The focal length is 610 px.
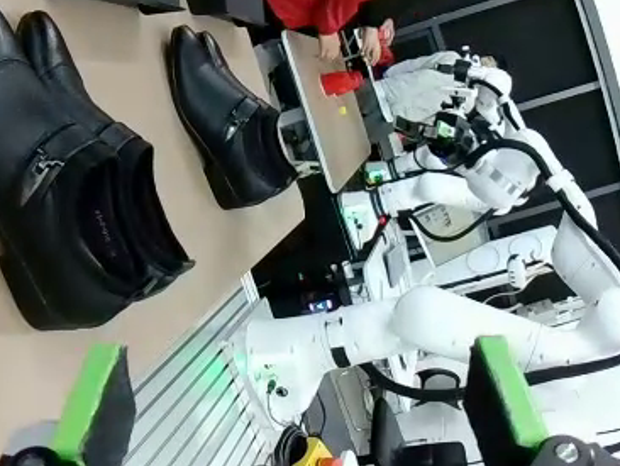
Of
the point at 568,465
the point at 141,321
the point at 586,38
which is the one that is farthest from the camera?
the point at 586,38

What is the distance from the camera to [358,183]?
104.90 inches

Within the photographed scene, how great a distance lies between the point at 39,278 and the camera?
416 millimetres

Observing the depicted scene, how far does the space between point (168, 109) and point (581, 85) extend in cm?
405.4

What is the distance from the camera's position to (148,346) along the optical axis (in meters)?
0.600

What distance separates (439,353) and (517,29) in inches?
147.64

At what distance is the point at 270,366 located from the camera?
109.0cm

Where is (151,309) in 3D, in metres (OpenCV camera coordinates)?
(-0.164, 0.081, 0.625)

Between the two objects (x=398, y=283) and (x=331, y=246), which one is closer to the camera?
(x=331, y=246)

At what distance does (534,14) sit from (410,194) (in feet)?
8.618

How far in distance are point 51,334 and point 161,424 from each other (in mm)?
407

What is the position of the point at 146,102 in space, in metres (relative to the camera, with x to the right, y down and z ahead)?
(-0.201, -0.158, 0.723)

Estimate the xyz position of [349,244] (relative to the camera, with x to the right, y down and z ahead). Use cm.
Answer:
(13.9, 4.2, 214.2)

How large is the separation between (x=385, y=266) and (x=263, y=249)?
1.619 m

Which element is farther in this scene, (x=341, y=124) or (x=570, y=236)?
(x=341, y=124)

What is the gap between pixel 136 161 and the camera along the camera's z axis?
474 mm

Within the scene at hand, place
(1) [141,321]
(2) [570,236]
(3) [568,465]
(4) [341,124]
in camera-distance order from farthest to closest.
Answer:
1. (4) [341,124]
2. (2) [570,236]
3. (1) [141,321]
4. (3) [568,465]

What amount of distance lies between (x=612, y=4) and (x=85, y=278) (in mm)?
4326

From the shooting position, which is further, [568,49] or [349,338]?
[568,49]

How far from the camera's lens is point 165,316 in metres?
0.649

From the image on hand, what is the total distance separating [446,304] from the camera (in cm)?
99.6

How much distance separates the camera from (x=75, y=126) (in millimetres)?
426

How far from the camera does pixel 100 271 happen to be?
416 mm
